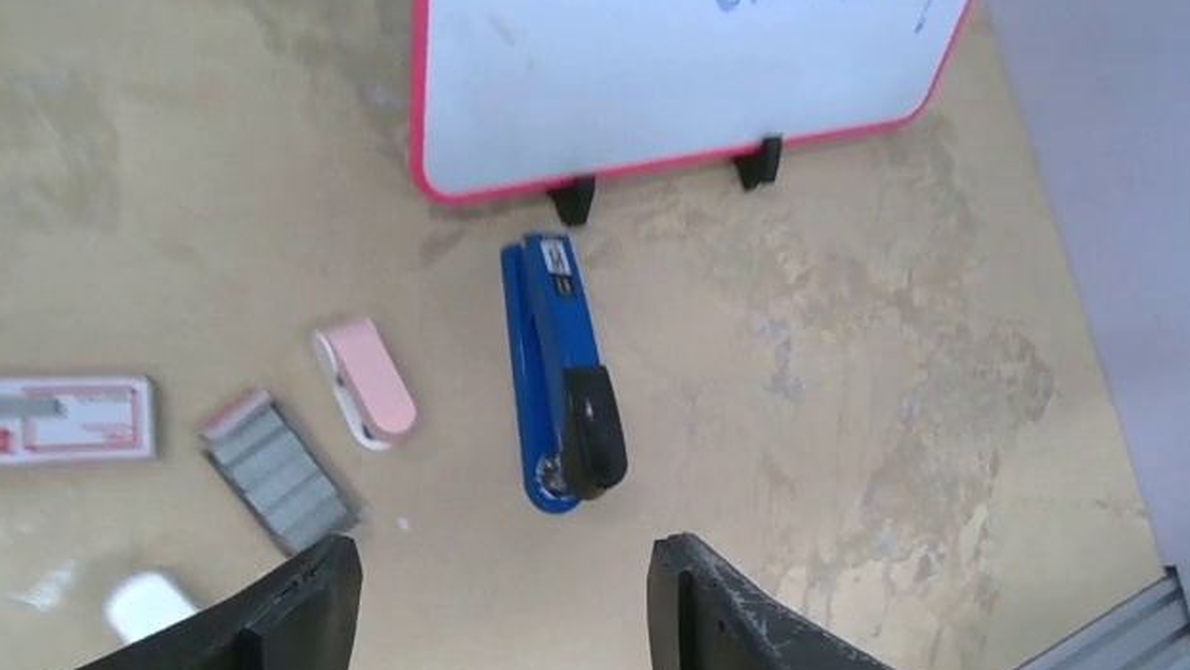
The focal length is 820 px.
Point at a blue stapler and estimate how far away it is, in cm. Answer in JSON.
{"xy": [571, 433], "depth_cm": 41.3}
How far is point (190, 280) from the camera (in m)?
0.394
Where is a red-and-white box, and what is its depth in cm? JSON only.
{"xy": [41, 420], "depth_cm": 34.4}
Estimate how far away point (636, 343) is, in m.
0.499
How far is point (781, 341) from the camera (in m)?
0.550
